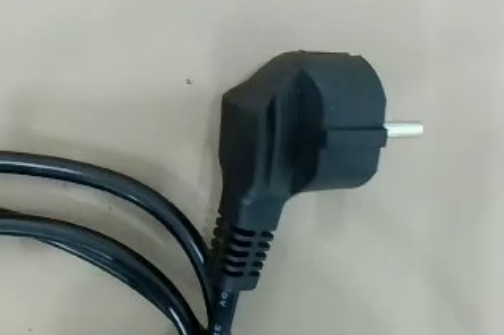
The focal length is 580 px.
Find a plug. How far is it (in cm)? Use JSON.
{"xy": [306, 127], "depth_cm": 13.9}
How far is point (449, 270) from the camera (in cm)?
18.5
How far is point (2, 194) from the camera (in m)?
0.173
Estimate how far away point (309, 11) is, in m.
0.160
